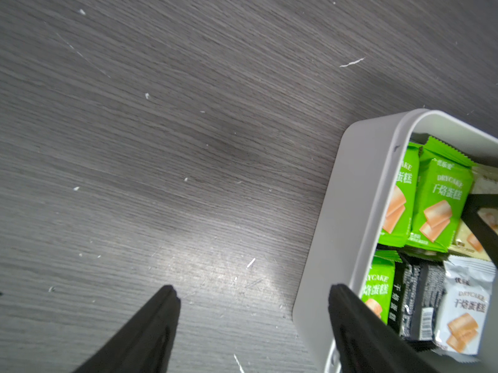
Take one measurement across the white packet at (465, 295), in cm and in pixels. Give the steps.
True size ≈ 7.9 cm
Edges: (457, 352), (471, 258)
Size in pixels = √((471 − 457)² + (352 − 258)²) = 95 px
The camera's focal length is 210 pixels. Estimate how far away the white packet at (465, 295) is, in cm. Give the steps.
Distance = focal length × true size / size in pixels = 210 × 7.9 / 95 = 17.5 cm
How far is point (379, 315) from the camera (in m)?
0.16
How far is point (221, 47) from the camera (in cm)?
14.7
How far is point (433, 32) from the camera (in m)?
0.18
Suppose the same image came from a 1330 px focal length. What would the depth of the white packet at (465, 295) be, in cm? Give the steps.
Distance = focal length × true size / size in pixels = 1330 × 7.9 / 95 = 110.6 cm
